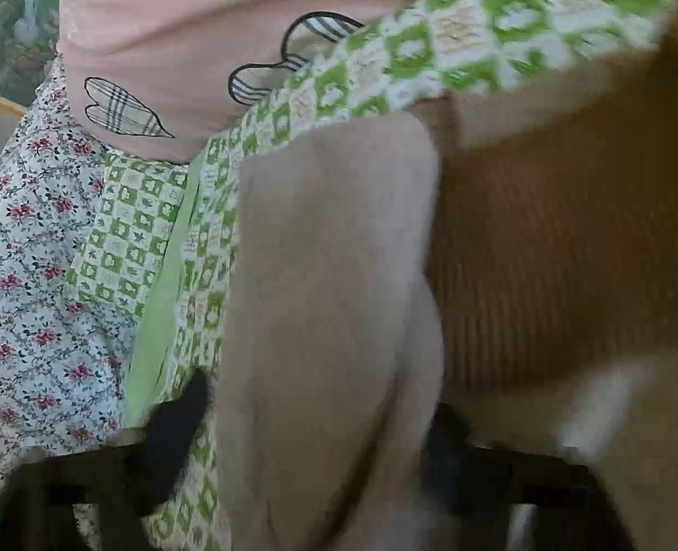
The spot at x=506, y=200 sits 0.11 meters from the camera.
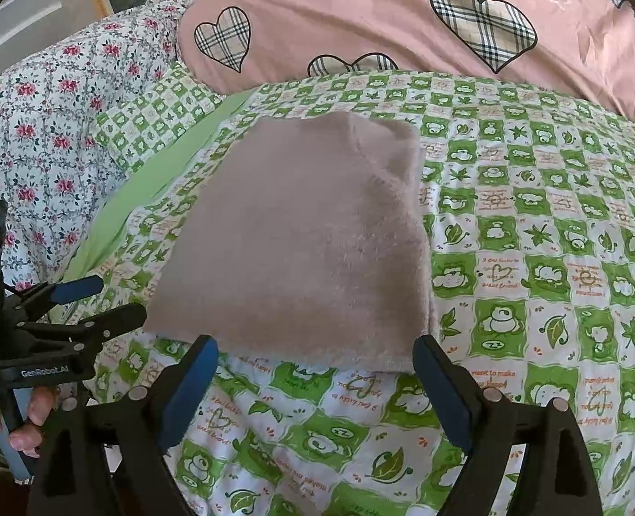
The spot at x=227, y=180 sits 0.26 meters from the camera.
